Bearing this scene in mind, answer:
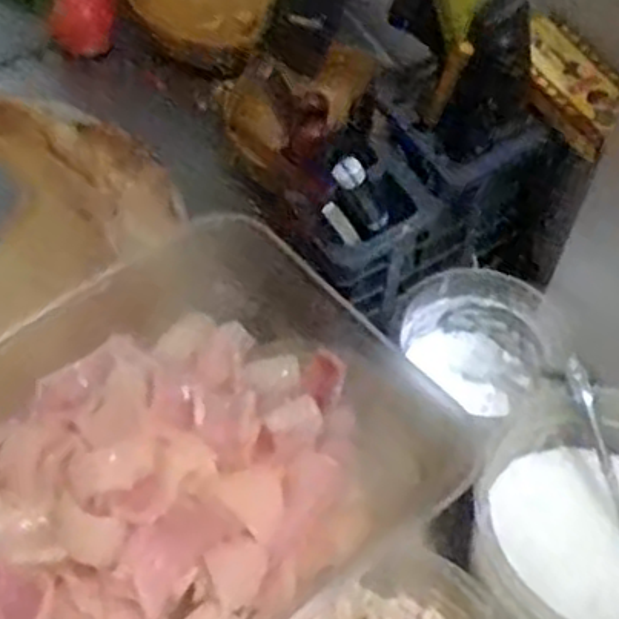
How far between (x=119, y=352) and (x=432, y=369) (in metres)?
0.272

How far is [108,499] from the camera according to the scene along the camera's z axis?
1.918ft

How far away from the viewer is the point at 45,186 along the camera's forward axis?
0.913 meters

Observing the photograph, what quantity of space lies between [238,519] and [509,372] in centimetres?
31.4

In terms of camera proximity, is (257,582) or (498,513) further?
(498,513)

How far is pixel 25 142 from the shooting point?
3.309ft

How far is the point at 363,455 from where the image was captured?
65.2 centimetres

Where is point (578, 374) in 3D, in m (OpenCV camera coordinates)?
(0.191, 0.045, 0.711)

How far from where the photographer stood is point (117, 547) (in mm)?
577

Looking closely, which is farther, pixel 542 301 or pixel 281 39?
pixel 281 39

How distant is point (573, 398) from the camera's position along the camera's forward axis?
71.6cm

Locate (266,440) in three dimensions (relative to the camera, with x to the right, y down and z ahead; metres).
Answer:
(-0.027, 0.080, 0.621)

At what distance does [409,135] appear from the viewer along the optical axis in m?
0.710

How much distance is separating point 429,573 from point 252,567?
0.128 m

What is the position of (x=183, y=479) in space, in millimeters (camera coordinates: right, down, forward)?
(-74, 100, 597)

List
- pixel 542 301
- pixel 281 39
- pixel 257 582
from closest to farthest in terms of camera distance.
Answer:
pixel 257 582 < pixel 542 301 < pixel 281 39

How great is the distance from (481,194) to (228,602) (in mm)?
347

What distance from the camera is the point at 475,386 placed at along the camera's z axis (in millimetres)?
815

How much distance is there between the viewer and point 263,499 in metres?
0.614

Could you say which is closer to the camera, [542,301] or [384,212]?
[384,212]

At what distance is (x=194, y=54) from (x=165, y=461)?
24.08 inches

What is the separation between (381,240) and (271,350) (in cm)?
12.0

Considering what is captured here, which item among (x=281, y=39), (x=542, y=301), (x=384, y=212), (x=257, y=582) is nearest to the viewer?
(x=257, y=582)
